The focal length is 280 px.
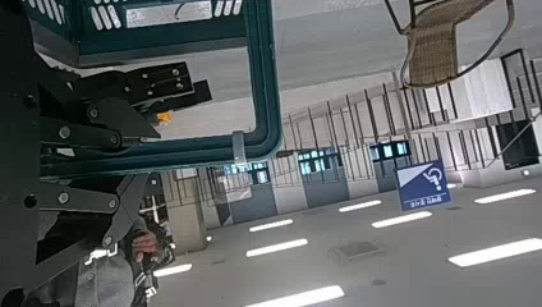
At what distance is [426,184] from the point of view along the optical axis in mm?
3608

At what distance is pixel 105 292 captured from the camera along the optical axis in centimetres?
85.7

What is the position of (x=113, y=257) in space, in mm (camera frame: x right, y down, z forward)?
(-525, 333, 905)

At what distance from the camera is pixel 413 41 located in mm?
1581

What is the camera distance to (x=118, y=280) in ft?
2.920

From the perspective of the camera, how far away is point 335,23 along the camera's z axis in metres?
2.250

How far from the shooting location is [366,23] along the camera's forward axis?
2349mm

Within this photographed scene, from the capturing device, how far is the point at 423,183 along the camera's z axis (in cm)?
360.3

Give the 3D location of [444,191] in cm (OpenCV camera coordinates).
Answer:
(227.4, 45.9, 365.7)

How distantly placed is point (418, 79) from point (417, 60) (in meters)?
0.125

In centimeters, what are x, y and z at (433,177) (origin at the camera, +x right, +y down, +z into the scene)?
(213.1, 27.1, 364.9)

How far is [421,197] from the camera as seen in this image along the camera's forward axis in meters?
3.566

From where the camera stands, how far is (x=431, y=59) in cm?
182.2
